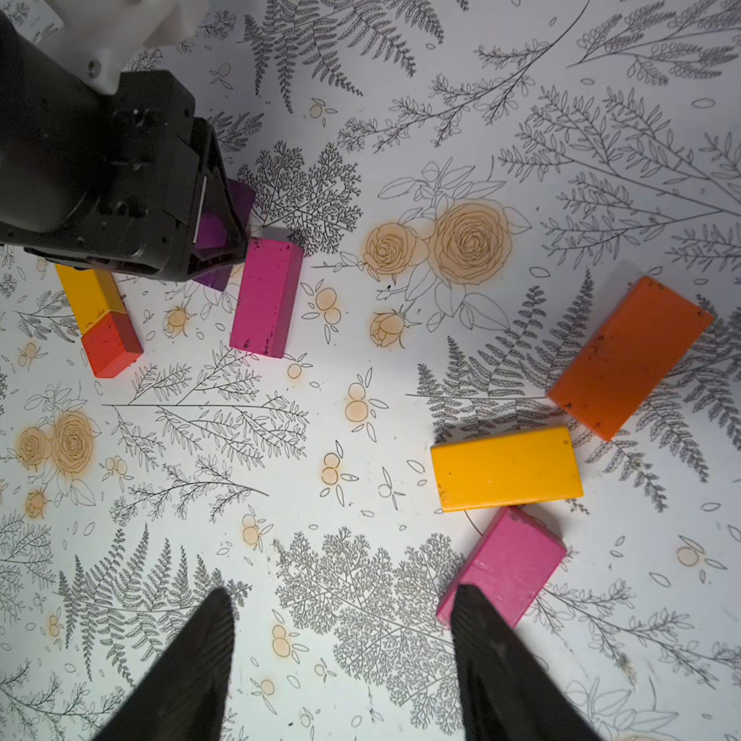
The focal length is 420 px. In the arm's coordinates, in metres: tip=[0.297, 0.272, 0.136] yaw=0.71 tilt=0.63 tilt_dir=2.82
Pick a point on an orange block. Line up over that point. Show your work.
Orange block: pixel (628, 355)
Spot straight below the gripper: (426, 497)
Offset right in the picture: about 0.086 m
Offset up in the picture: about 0.063 m
Picture right, in the arm's axes = (cos(yaw), sin(yaw)) = (cos(0.71), sin(0.71)) = (0.758, 0.652)
Picture up, in the arm's axes = (-sin(yaw), cos(yaw)) = (-0.652, 0.758)
Move = offset right * picture right + offset up * picture up = 0.086 * (0.758, 0.652) + 0.063 * (-0.652, 0.758) = (0.024, 0.104) m
Target = tip + move = (0.297, 0.272) + (0.024, 0.104) = (0.321, 0.376) m
Distance to move = sqrt(0.024^2 + 0.104^2) = 0.107 m
Already lined up (within 0.02 m)? 0.107 >= 0.02, so no
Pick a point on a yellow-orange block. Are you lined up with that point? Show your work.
Yellow-orange block: pixel (507, 468)
Spot straight below the gripper: (426, 497)
Offset right in the picture: about 0.038 m
Offset up in the picture: about 0.018 m
Picture right, in the arm's axes = (cos(yaw), sin(yaw)) = (cos(0.71), sin(0.71)) = (0.758, 0.652)
Picture up, in the arm's axes = (-sin(yaw), cos(yaw)) = (-0.652, 0.758)
Move = offset right * picture right + offset up * picture up = 0.038 * (0.758, 0.652) + 0.018 * (-0.652, 0.758) = (0.017, 0.038) m
Target = tip + move = (0.297, 0.272) + (0.017, 0.038) = (0.314, 0.310) m
Distance to move = sqrt(0.017^2 + 0.038^2) = 0.042 m
Lined up (within 0.02 m)? 0.042 >= 0.02, so no
